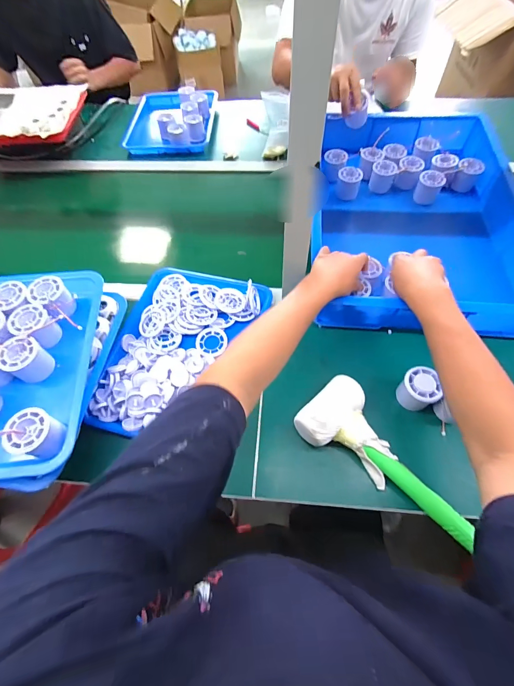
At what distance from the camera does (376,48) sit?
103.2 centimetres

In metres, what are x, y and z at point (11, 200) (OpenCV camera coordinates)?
(-1.184, -0.685, 1.567)

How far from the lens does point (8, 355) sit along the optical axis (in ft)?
1.532

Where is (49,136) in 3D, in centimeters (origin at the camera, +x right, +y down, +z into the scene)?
(-54.6, -54.3, 85.5)

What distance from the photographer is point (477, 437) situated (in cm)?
36.6

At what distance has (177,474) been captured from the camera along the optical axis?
24.9cm

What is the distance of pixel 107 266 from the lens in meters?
2.162

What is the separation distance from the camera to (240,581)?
0.292m

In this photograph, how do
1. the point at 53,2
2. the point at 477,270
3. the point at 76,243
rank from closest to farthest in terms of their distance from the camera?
the point at 477,270 < the point at 53,2 < the point at 76,243

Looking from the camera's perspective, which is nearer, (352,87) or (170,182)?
(352,87)

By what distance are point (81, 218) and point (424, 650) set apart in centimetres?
202.8

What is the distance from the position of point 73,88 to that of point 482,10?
158.4cm

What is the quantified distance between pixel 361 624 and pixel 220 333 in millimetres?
450

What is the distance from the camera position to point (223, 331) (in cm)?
61.2

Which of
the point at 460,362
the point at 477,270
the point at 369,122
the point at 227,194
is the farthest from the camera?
the point at 227,194

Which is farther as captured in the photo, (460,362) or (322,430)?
(322,430)

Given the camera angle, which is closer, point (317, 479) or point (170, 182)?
point (317, 479)

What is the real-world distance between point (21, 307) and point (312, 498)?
537 mm

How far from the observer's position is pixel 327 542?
69.5 cm

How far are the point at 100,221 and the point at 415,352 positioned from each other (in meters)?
1.815

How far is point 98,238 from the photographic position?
2.016m

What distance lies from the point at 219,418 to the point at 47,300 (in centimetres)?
39.3

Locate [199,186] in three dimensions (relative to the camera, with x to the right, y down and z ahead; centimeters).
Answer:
(-43.5, -117.2, 244.0)
